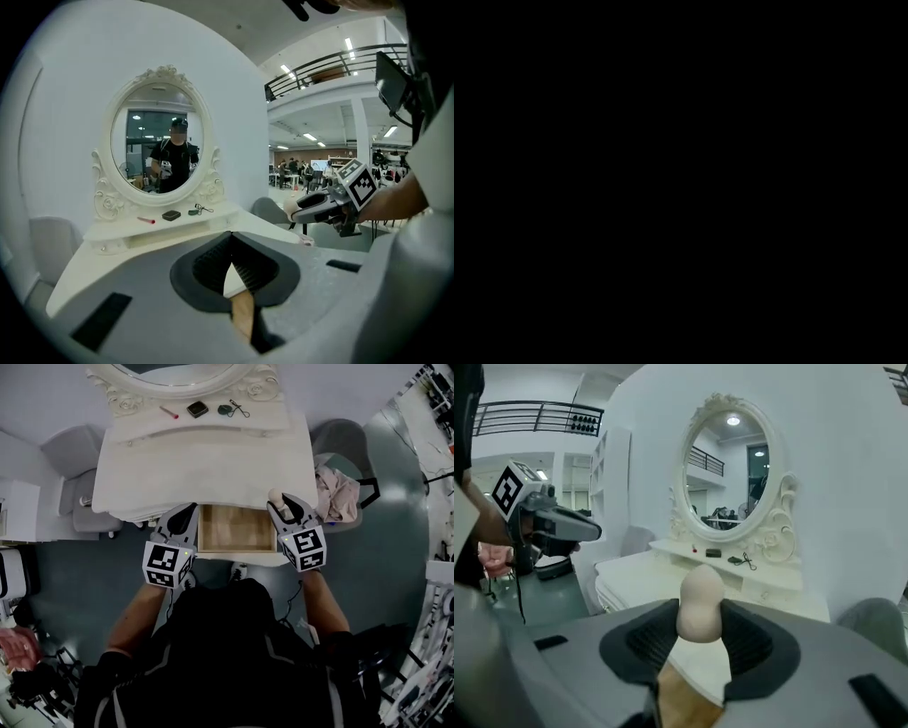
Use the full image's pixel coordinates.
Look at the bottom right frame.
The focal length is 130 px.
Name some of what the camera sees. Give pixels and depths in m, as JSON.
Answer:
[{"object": "sponge", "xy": [701, 599], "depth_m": 0.104}]

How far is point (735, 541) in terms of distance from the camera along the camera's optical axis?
526 mm

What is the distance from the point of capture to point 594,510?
68.45 inches

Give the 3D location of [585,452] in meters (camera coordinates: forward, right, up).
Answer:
(2.258, -2.156, 1.964)

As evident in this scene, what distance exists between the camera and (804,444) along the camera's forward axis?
259mm

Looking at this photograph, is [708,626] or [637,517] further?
[637,517]

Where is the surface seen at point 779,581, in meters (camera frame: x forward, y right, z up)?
(0.329, 0.285, -0.112)

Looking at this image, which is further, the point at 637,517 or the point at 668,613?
the point at 637,517

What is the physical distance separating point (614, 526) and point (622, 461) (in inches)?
26.45

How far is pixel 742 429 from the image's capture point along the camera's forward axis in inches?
16.22

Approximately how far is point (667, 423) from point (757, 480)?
2.494ft

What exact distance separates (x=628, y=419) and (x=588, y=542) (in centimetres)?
143.1

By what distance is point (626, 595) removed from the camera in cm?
46.4

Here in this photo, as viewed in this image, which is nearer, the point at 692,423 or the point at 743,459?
the point at 743,459

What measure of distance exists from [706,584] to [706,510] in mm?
582

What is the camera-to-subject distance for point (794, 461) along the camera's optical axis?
302 millimetres

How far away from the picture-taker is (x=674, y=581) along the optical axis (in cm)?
55.7

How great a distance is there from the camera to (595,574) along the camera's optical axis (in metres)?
1.21
